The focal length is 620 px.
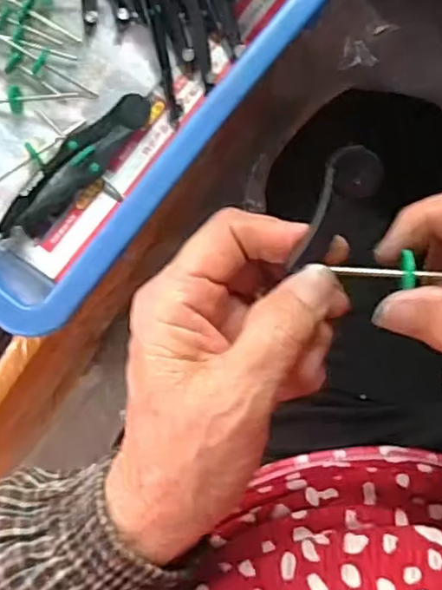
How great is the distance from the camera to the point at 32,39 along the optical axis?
35.7cm

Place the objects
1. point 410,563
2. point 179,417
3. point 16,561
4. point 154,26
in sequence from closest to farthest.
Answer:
point 179,417 → point 16,561 → point 410,563 → point 154,26

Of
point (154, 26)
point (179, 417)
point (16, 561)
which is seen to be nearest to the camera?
point (179, 417)

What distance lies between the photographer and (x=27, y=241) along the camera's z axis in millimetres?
358

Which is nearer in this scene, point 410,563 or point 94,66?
point 410,563

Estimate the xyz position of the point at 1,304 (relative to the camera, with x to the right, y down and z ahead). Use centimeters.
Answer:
(-10.0, 0.3, 28.3)

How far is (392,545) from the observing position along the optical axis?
264 millimetres

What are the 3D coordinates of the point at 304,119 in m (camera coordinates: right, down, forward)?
(0.067, -0.141, 0.478)

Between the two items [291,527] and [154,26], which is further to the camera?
[154,26]

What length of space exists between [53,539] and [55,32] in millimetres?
280

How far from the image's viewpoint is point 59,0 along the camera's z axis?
0.361m

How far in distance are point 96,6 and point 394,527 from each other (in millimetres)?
323

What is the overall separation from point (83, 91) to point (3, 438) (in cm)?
21.1

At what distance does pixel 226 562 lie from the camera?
0.273 metres

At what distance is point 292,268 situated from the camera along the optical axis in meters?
0.224

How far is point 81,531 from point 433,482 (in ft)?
0.552

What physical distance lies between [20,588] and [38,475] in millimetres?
52

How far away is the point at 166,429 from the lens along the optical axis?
211 mm

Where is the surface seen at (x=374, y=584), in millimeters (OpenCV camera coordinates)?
(60, 111, 255)

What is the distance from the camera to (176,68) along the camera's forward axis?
0.362 meters

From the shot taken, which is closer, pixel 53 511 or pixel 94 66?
pixel 53 511

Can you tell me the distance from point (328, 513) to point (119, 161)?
0.219 metres

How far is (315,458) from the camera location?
341 millimetres
